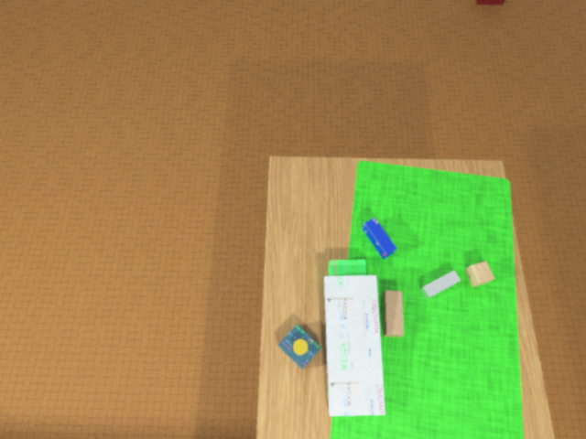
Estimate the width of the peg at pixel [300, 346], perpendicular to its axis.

2.6 centimetres

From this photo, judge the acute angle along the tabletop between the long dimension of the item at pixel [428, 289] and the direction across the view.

27°

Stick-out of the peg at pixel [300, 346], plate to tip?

1.7 centimetres

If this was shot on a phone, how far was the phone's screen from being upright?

68°

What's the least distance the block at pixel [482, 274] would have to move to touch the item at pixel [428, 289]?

2.7 centimetres

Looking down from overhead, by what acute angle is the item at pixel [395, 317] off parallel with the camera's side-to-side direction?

87°

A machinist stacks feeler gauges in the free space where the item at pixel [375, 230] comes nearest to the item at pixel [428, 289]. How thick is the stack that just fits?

8.8 centimetres

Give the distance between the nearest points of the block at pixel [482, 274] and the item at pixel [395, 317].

14.6 centimetres

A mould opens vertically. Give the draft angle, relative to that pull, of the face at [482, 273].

90°

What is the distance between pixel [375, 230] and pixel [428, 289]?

15.3 centimetres

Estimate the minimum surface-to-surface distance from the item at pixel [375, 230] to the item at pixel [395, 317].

7.1 centimetres

